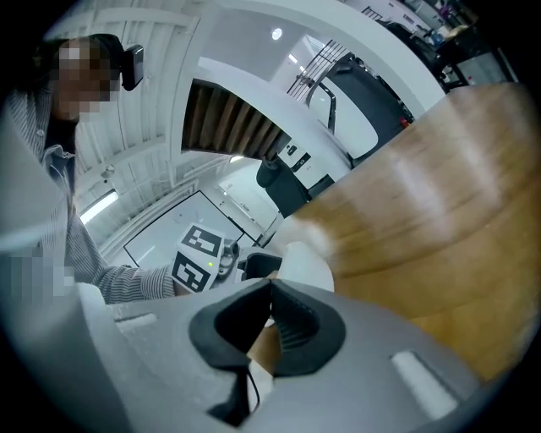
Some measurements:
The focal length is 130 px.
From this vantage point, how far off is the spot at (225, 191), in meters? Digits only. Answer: 3.521
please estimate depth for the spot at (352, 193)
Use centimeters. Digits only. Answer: 31.6
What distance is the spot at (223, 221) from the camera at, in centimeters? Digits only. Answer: 165.8
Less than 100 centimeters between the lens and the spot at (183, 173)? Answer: No.
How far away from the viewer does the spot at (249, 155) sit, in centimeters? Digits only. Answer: 280.4
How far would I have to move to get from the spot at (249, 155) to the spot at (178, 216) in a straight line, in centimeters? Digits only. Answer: 212.3
